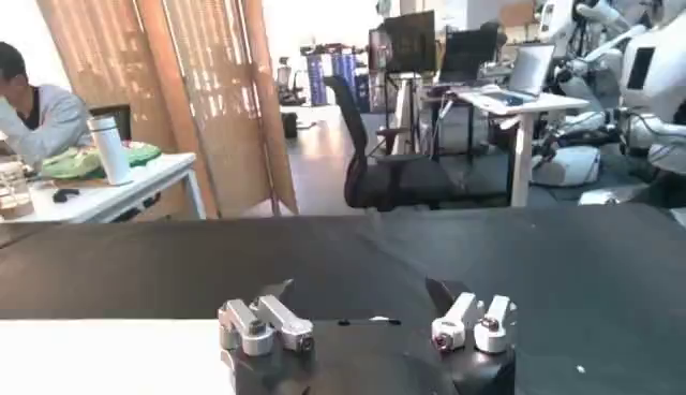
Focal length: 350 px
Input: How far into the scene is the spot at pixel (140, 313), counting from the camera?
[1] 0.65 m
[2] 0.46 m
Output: 2
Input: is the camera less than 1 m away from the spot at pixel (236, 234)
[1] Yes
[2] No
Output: 1
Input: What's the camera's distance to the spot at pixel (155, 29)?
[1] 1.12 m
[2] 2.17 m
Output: 2
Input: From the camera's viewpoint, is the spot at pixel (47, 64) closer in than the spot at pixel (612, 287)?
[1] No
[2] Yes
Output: 1
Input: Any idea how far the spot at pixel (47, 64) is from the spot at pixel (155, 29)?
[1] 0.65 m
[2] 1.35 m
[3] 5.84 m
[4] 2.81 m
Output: 1
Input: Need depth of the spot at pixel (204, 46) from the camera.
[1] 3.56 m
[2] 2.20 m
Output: 2
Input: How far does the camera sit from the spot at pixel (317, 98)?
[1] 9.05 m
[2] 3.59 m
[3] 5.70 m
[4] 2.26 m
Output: 3
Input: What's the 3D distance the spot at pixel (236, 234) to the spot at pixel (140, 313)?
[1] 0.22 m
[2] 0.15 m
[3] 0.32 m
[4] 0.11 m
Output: 1
